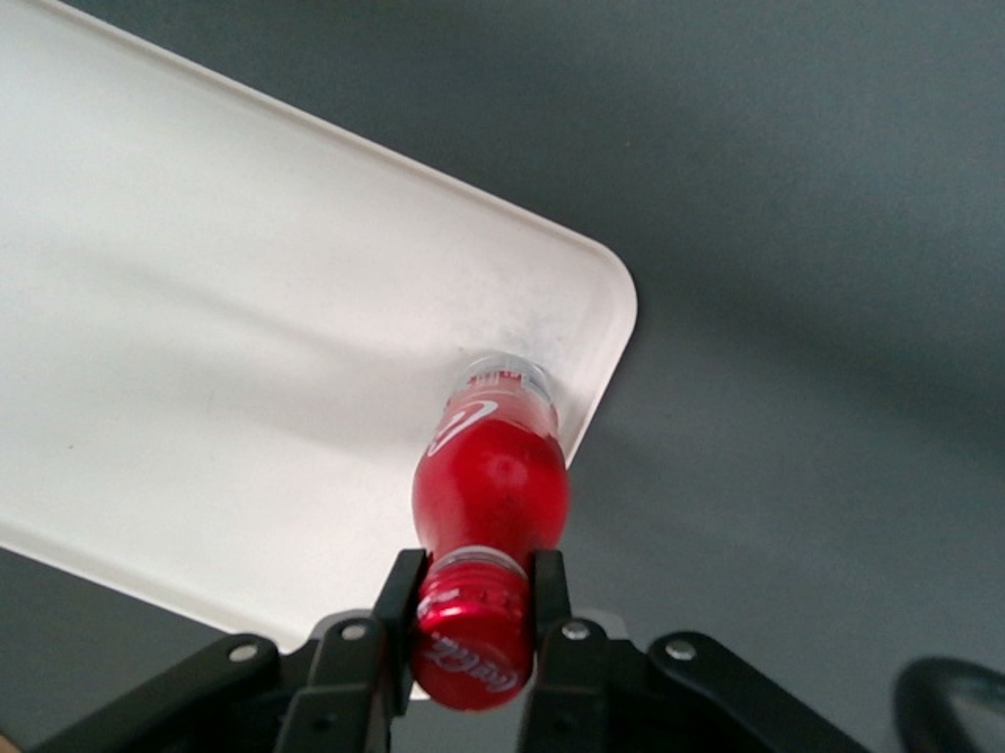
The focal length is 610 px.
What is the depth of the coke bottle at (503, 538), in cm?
16.0
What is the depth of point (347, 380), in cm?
31.2
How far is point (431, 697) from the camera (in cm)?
11.8
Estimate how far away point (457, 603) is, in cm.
11.4
